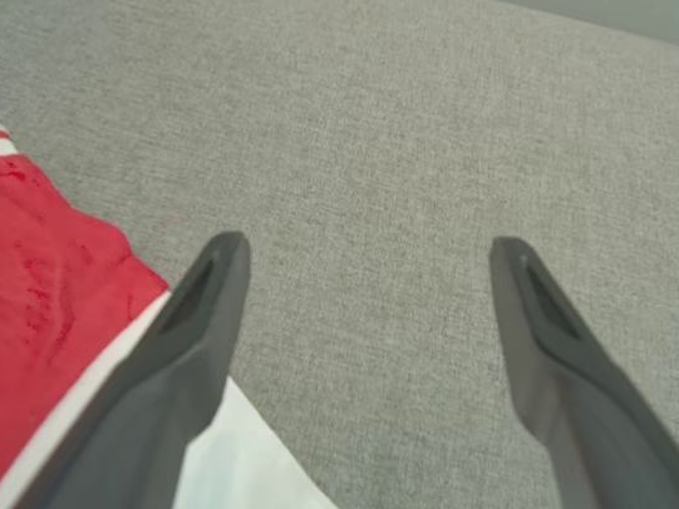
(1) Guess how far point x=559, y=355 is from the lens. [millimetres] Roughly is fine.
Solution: 82 mm.
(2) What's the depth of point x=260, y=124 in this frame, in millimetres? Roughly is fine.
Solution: 247 mm.
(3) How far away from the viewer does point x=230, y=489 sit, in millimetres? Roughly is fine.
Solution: 177 mm.
